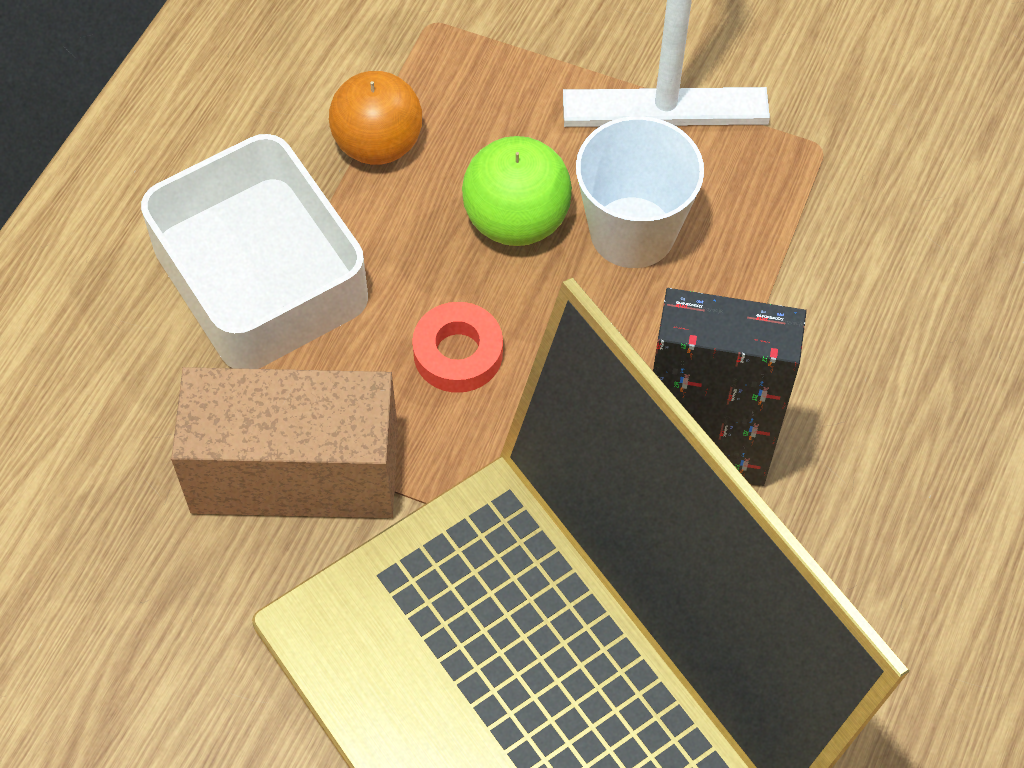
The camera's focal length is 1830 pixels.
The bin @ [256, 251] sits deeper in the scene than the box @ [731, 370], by 0.7 feet.
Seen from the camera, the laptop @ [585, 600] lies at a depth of 4.0 feet.
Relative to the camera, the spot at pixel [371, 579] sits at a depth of 4.1 feet.
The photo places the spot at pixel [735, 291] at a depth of 4.5 feet.
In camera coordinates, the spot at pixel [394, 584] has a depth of 4.1 feet.
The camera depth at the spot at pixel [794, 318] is 3.8 feet.
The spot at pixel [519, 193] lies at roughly 4.3 feet from the camera.
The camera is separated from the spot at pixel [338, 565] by 4.1 feet.
